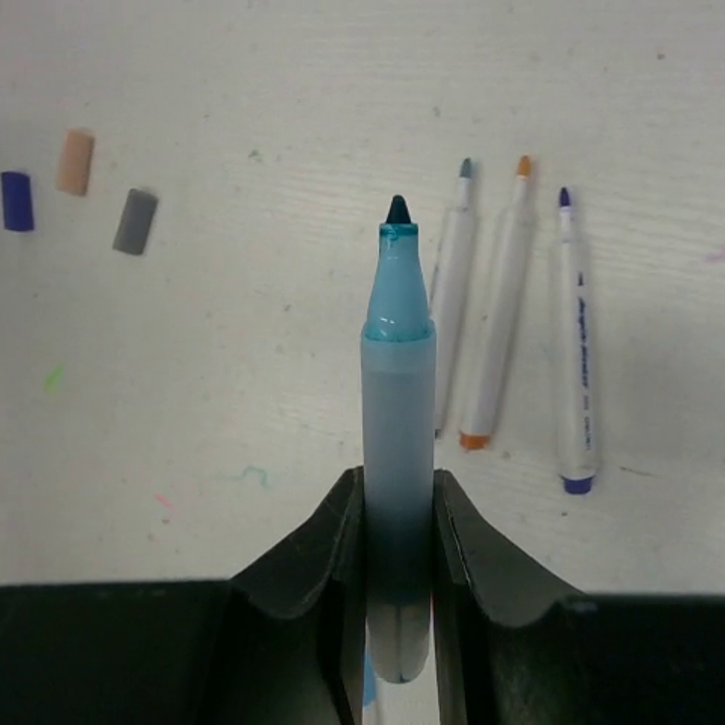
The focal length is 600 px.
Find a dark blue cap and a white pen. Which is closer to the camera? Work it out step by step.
Dark blue cap: at (15, 182), depth: about 31.2 cm
White pen: at (511, 252), depth: about 21.9 cm
Comparison: 21.9 < 31.2
Closer: white pen
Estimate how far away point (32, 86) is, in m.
0.308
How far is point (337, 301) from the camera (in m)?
0.257
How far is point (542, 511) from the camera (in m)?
0.234
